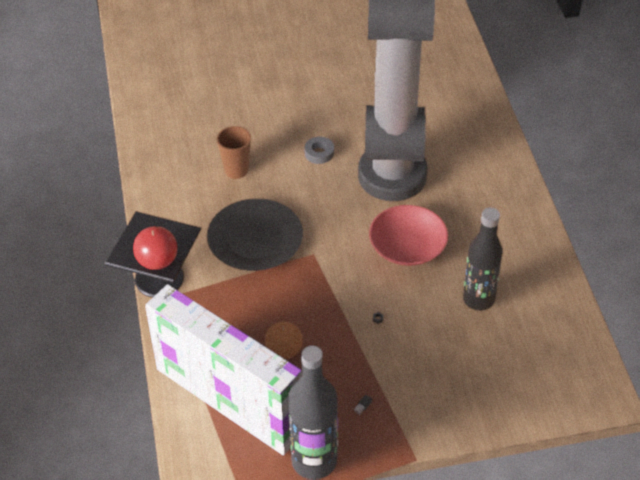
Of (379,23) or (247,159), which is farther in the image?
(247,159)

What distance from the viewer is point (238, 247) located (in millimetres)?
2384

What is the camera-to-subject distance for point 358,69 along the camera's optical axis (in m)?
2.720

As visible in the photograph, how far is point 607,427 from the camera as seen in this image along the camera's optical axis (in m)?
2.120

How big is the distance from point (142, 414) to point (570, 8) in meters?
2.058

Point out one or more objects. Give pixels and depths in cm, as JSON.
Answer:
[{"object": "bottle", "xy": [313, 419], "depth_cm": 192.1}, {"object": "box", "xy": [223, 366], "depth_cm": 202.1}]

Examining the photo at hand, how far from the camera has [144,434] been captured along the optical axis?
3.201 meters

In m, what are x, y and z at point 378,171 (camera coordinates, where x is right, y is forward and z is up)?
(0.115, 2.456, 0.135)

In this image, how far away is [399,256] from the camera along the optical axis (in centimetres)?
236.7

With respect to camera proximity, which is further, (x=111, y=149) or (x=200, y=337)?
(x=111, y=149)

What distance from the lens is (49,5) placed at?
14.240 feet

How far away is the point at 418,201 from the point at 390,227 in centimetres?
9.6

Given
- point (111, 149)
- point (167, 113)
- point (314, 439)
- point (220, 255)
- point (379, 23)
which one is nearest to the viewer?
point (314, 439)

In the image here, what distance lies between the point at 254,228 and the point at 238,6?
26.97 inches

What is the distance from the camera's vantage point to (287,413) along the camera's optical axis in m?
2.014

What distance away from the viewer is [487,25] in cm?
425.0

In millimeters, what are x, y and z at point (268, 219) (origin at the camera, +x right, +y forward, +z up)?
(-100, 2430, 40)

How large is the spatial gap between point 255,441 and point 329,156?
2.206 feet
